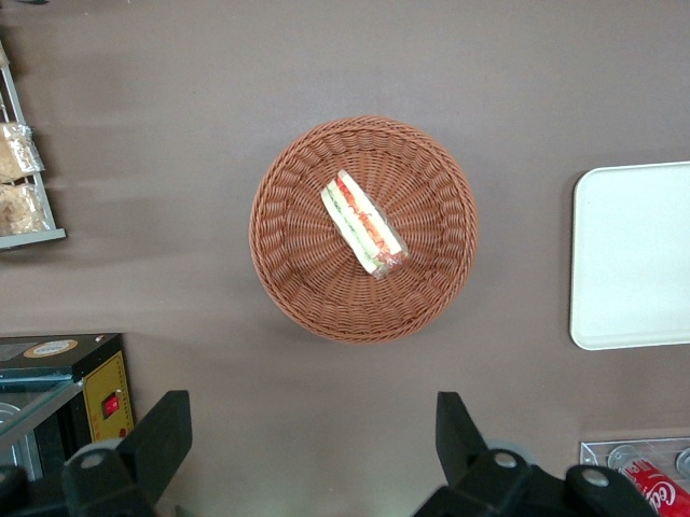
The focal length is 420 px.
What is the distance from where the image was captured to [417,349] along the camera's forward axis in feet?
2.05

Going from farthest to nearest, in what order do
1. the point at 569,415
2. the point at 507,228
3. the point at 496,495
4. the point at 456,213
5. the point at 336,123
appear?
1. the point at 569,415
2. the point at 507,228
3. the point at 456,213
4. the point at 336,123
5. the point at 496,495

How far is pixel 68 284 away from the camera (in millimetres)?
606

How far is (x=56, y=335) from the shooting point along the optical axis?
619mm

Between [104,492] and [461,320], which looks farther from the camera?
[461,320]

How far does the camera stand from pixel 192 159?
1.881 feet

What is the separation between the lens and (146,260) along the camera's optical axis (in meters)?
0.60

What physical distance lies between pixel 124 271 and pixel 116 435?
0.760 ft

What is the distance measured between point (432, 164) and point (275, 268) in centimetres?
24.7

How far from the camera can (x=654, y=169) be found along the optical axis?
57.3 centimetres

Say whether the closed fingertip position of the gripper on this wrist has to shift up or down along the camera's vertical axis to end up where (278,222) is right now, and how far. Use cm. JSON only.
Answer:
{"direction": "up", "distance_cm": 10.9}

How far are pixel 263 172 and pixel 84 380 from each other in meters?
0.35

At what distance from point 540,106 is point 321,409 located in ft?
1.76

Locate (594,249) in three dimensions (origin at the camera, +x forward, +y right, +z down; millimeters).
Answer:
(594, 352, -21)

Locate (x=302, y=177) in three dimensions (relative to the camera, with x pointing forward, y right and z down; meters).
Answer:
(0.562, -0.061, -0.117)

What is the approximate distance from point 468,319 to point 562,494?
53.5cm

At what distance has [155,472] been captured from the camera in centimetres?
12.1

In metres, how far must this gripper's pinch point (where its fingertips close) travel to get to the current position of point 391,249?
0.32

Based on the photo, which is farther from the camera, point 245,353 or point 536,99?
point 245,353

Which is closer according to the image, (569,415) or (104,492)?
(104,492)

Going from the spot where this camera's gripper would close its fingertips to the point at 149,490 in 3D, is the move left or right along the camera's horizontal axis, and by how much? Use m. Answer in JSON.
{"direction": "left", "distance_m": 0.044}

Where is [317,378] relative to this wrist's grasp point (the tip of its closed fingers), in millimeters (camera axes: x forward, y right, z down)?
(470, -34, 121)

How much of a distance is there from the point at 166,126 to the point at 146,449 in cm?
54.3

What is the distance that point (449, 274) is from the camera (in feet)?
1.84

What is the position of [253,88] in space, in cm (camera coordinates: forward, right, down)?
(55.6, -12.5, -23.4)

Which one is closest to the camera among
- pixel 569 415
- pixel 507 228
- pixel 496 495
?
pixel 496 495

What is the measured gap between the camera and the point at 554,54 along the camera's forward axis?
548mm
